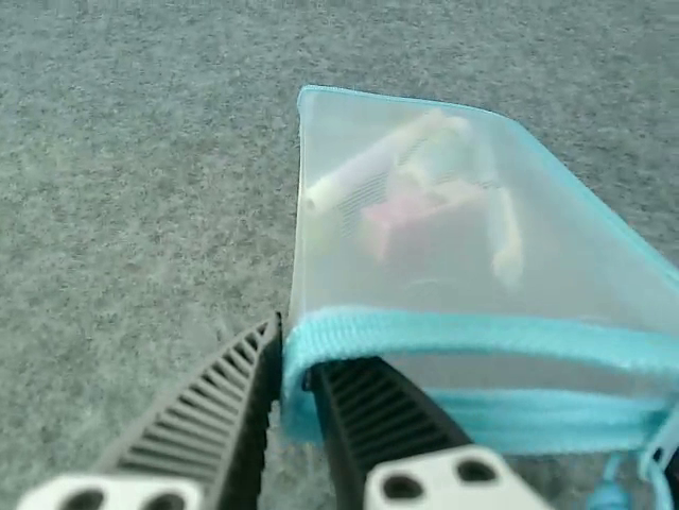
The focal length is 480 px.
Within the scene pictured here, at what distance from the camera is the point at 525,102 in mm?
304

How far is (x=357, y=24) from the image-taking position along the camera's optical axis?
1.121 feet

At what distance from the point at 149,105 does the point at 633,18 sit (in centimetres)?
35.8

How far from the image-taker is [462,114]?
0.27 meters

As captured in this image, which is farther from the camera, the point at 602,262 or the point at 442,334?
the point at 602,262

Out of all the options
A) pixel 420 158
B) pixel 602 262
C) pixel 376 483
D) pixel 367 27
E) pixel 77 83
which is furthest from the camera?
pixel 367 27

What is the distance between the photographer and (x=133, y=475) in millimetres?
75

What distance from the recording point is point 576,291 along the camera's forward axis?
8.07 inches

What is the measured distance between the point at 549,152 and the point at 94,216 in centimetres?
24.5

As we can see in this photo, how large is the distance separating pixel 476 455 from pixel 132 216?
8.29 inches

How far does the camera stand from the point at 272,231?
238 millimetres

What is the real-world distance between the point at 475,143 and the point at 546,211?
54mm

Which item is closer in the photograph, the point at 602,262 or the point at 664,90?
the point at 602,262

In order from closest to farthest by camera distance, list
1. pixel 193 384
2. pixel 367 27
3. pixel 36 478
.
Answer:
pixel 193 384 < pixel 36 478 < pixel 367 27

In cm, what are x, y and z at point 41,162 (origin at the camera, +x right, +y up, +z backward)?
(-15.6, 5.0, -25.3)

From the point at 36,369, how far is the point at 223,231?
0.10 m

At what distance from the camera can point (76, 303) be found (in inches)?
8.29

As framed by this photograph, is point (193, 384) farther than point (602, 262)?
No

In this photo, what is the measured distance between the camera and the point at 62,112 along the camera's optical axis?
27.4cm

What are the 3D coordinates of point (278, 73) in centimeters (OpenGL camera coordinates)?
(-3.8, 11.7, -30.6)

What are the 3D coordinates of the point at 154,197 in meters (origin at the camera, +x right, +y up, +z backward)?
(-0.094, 0.030, -0.245)

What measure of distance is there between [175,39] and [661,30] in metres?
0.35

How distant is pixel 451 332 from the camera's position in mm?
117
